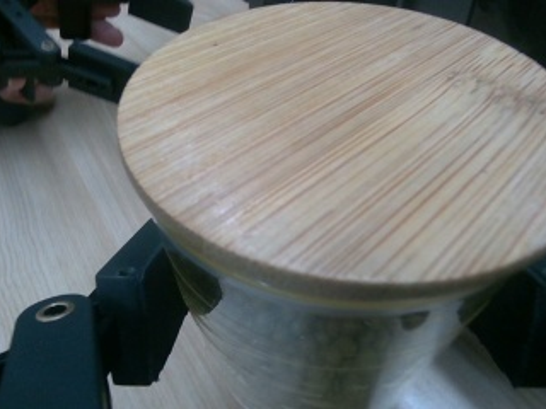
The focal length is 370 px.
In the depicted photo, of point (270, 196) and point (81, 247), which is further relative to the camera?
point (81, 247)

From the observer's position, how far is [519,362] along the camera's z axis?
68 millimetres

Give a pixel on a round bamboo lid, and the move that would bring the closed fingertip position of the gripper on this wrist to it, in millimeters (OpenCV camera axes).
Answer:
(357, 140), offset (0, -18, -56)

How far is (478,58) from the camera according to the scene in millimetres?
70

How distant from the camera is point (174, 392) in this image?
5.50 inches

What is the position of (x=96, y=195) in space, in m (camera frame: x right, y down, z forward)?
(-0.100, -0.005, 0.214)

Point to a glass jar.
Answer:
[328,341]

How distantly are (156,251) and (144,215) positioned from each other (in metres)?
0.134

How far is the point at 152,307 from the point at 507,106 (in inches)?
2.89

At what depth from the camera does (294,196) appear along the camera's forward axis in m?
0.049

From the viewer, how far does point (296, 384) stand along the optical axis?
66mm

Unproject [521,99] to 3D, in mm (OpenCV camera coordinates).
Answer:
(43, -18, 62)

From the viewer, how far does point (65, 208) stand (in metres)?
0.209

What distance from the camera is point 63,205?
0.691ft

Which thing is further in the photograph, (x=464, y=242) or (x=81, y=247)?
(x=81, y=247)

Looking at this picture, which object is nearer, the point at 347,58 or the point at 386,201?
the point at 386,201

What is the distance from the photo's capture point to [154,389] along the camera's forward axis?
0.464 ft

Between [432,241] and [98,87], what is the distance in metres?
0.180
